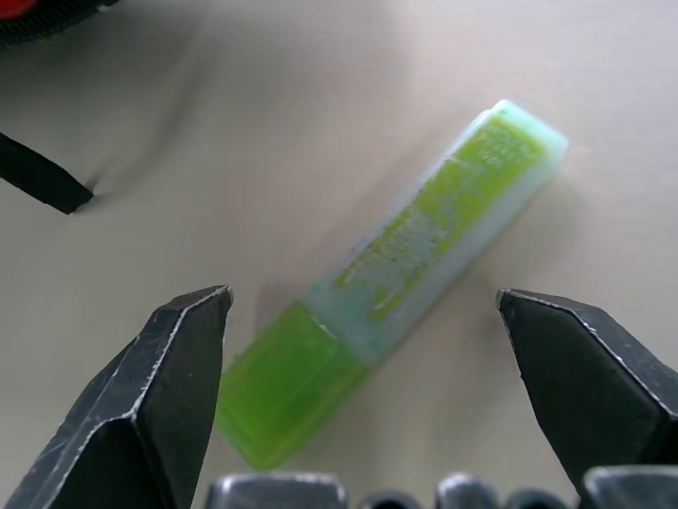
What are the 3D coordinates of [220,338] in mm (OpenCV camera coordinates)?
(-24, 18, 88)

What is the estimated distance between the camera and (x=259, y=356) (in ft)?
0.33

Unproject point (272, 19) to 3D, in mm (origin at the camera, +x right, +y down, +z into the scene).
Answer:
(-21, -79, 138)

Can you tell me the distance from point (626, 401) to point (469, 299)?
49 mm

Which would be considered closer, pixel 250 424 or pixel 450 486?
pixel 450 486

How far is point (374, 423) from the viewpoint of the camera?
10.3cm

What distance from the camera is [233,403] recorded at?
9.9 cm

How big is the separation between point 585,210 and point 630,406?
6.4 centimetres

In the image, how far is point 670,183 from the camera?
10.8 centimetres

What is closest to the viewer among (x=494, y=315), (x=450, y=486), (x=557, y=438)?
(x=450, y=486)

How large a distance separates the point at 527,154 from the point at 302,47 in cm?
7.9

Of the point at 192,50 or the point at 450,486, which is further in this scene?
the point at 192,50

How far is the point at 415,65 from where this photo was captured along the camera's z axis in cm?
12.7

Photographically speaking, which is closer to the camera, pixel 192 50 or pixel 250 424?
pixel 250 424

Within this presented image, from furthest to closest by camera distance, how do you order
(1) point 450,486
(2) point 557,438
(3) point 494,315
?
(3) point 494,315 → (2) point 557,438 → (1) point 450,486

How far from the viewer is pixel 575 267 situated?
107 millimetres

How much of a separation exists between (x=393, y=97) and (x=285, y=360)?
0.08 meters

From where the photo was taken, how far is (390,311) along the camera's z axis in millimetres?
100

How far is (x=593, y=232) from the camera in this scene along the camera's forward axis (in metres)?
0.11

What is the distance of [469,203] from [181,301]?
0.07 metres

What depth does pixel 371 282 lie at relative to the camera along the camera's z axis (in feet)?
0.33

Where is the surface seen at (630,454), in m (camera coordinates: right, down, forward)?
(0.044, 0.030, 0.062)

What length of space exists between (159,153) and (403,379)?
102mm
